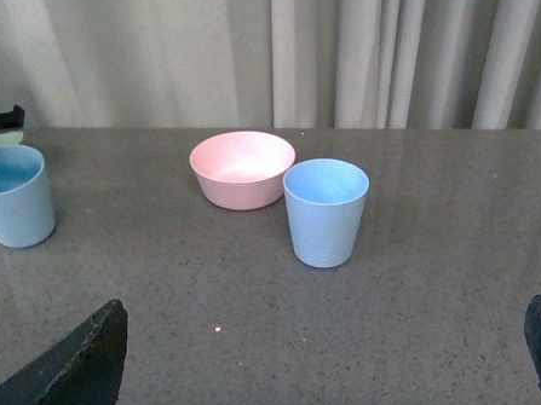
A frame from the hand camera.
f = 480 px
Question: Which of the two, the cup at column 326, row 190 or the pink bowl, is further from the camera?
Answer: The pink bowl

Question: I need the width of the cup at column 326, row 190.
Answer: 6.6 cm

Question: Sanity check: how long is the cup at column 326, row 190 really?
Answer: 10.5 cm

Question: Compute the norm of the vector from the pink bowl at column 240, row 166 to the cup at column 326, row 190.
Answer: 16.7 cm

